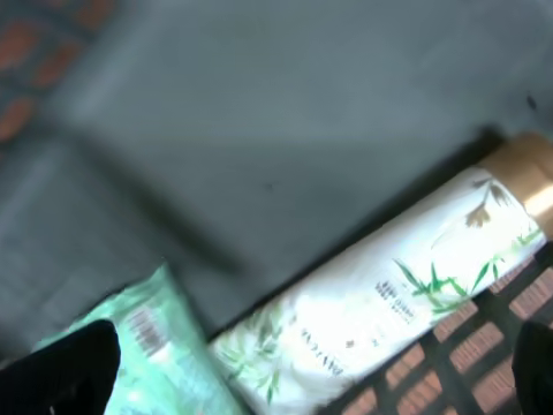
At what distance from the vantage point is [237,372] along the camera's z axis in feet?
0.723

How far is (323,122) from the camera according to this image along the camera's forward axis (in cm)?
20.6

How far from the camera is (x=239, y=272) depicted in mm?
225

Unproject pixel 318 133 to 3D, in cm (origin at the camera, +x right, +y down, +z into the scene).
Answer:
(2.4, -4.1, 20.7)

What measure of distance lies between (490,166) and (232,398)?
0.191 meters

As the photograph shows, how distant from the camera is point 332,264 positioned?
201 millimetres

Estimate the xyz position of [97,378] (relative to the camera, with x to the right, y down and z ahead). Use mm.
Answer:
(-42, 40, 91)

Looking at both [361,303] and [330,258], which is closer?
[361,303]

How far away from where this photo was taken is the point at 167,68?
0.681 feet

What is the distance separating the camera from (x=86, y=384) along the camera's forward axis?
0.088 metres

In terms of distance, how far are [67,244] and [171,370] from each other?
9.9cm

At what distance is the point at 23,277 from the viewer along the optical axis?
241mm

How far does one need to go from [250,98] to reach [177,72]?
0.041 metres

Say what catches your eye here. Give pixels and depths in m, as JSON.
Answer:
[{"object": "pale green packet", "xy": [137, 347], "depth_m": 0.216}, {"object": "white bottle", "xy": [401, 289], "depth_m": 0.177}]

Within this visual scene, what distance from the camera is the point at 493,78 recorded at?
0.190 metres

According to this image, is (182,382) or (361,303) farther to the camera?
(182,382)

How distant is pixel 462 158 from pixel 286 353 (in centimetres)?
14.4

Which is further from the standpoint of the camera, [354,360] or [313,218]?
[313,218]
